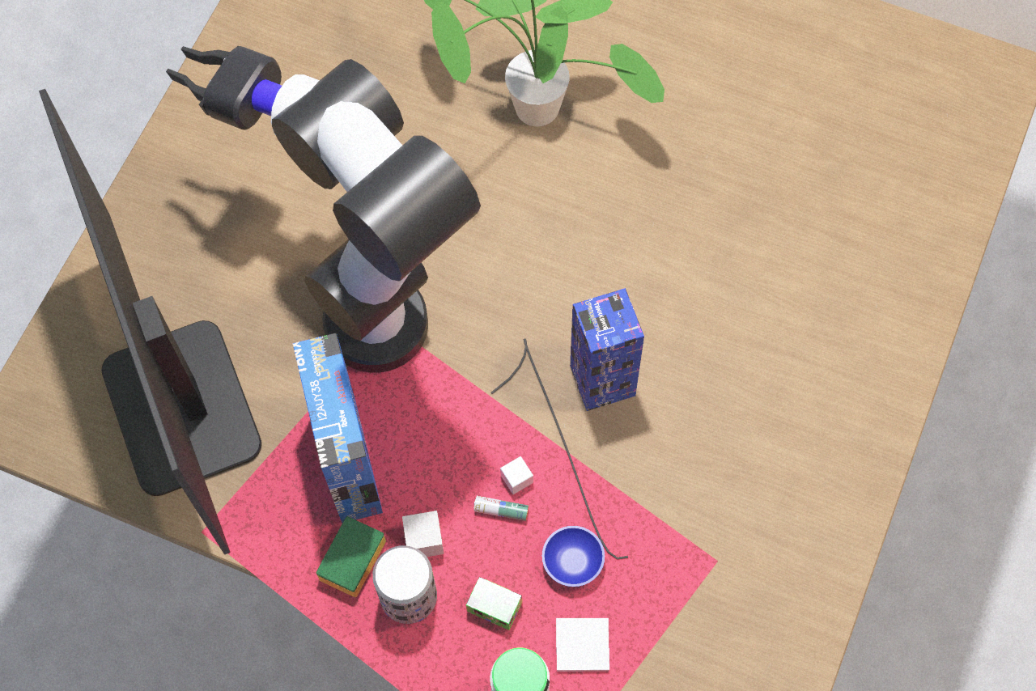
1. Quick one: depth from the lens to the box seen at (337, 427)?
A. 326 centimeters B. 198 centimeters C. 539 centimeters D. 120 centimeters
B
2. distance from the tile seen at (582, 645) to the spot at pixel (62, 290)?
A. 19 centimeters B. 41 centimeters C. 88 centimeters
C
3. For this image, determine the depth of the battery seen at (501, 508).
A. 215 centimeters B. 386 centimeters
A
